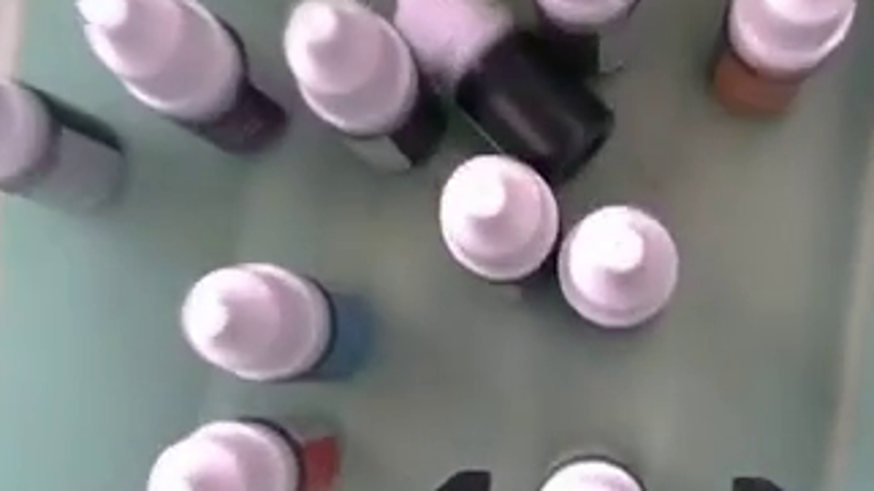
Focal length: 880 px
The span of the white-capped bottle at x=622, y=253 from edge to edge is 17 mm.
